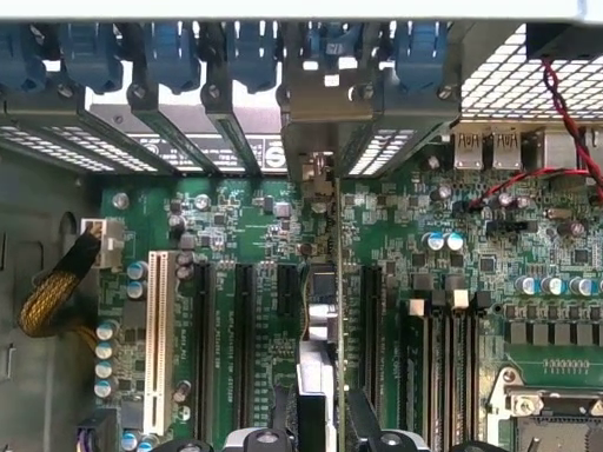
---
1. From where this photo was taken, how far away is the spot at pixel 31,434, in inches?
~7.2 inches
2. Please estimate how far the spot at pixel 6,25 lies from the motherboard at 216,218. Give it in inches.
~5.3 inches
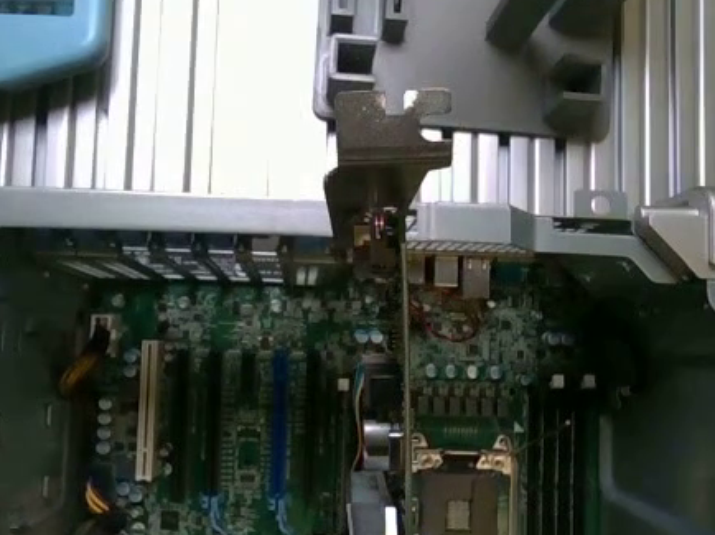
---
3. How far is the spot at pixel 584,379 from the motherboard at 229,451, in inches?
~9.0 inches
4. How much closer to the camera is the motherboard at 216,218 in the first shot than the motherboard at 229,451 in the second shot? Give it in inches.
6.6 inches
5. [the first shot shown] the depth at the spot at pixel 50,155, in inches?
~7.0 inches
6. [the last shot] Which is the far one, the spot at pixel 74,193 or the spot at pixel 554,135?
the spot at pixel 554,135
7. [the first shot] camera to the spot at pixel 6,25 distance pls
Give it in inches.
~4.2 inches
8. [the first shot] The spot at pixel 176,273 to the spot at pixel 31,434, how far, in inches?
~3.5 inches
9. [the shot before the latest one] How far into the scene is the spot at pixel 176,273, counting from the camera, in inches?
~8.9 inches
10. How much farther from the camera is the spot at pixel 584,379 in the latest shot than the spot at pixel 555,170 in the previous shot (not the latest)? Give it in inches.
9.0 inches
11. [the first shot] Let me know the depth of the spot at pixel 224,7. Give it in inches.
~3.2 inches
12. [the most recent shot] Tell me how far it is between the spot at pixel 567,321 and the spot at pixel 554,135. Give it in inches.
~5.2 inches
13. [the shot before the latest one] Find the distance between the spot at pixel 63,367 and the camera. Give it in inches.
~8.2 inches
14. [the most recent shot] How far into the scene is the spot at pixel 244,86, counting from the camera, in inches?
~17.8 inches
